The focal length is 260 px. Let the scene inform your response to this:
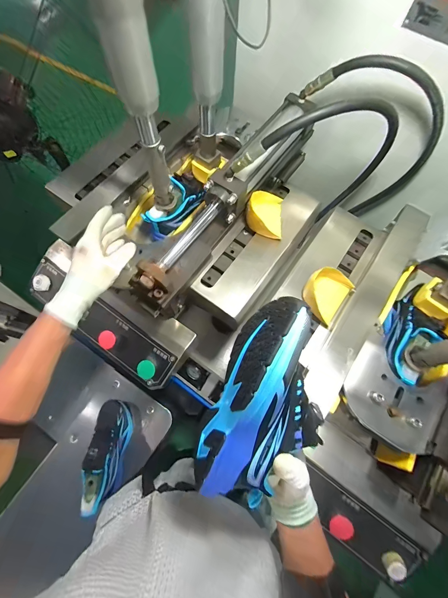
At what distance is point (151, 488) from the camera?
0.510 meters

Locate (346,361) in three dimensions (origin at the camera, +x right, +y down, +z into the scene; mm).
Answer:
(213, 109, 459)

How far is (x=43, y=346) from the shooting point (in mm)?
368

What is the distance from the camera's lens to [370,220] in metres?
0.764

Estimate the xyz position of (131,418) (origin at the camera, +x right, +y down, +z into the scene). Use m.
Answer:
(-0.266, 0.344, 0.758)

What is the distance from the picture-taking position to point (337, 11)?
51.7 centimetres

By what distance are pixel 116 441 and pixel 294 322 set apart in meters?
0.676

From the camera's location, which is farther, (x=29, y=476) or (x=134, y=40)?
(x=29, y=476)

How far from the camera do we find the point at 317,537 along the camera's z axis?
0.342m

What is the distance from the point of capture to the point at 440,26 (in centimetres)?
42.9

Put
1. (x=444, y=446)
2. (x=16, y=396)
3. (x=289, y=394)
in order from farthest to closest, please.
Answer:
(x=444, y=446), (x=16, y=396), (x=289, y=394)

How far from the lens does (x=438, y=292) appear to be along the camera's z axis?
0.504 metres

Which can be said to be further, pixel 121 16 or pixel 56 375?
pixel 56 375

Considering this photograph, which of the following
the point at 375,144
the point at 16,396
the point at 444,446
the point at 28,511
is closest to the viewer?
the point at 16,396

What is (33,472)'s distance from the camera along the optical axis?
0.725 metres

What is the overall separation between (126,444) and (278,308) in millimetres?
677

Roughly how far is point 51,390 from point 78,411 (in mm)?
103

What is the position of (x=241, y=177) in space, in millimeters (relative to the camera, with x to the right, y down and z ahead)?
(32, -230, 501)

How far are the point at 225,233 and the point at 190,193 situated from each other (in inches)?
5.13

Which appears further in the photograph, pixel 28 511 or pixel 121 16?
pixel 28 511

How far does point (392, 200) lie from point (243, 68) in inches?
20.02

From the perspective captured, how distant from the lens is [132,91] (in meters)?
0.343

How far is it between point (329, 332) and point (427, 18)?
543mm
